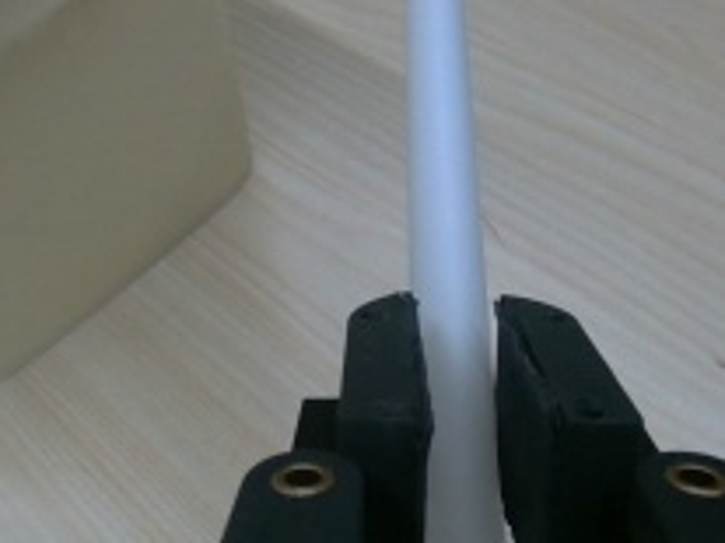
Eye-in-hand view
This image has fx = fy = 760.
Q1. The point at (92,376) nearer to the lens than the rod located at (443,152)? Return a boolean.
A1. False

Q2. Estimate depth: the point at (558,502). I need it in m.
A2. 0.076 m.

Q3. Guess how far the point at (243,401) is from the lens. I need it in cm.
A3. 23.3 cm.

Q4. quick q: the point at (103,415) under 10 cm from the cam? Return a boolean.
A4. False

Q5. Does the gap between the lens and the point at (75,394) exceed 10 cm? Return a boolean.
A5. True

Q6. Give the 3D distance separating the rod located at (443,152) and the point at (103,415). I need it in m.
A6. 0.152 m.

